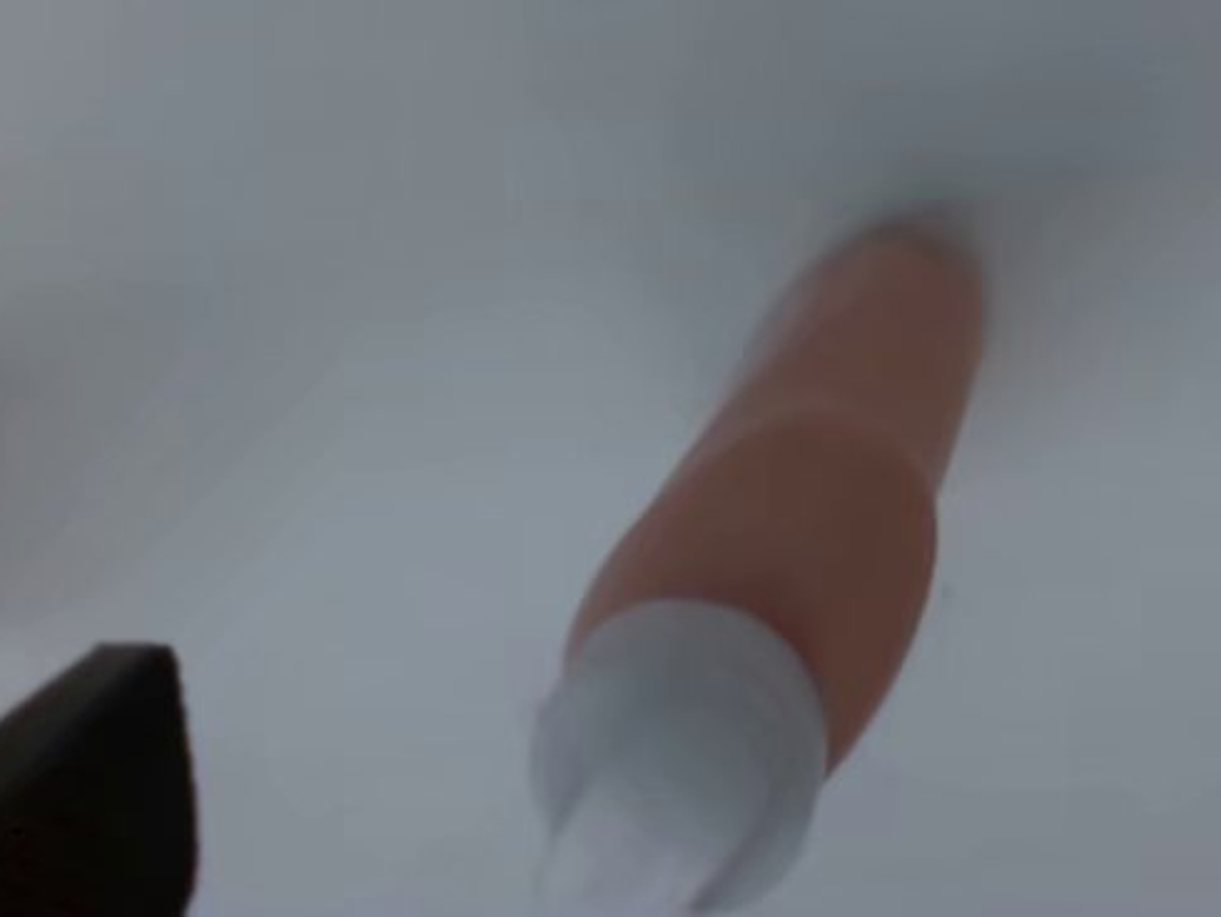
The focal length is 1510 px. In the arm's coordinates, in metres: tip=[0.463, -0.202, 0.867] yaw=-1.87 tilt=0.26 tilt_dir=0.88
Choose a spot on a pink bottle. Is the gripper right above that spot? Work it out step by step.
Pink bottle: pixel (748, 619)
Going straight down, the gripper lands at: (802, 415)
Offset right in the image ~ -0.001 m
Offset up in the image ~ -0.009 m
Image right, in the arm's axes = (cos(yaw), sin(yaw)) = (cos(-1.87), sin(-1.87)) = (-0.295, -0.956)
Image up, in the arm's axes = (-sin(yaw), cos(yaw)) = (0.956, -0.295)
Move = offset right * image right + offset up * image up = -0.001 * (-0.295, -0.956) + (-0.009) * (0.956, -0.295) = (-0.008, 0.004) m
Goal = tip + move = (0.463, -0.202) + (-0.008, 0.004) = (0.455, -0.198) m
Distance to move = sqrt((-0.008)**2 + 0.004**2) = 0.009 m
Lined up (within 0.02 m)? 0.009 < 0.02, so yes
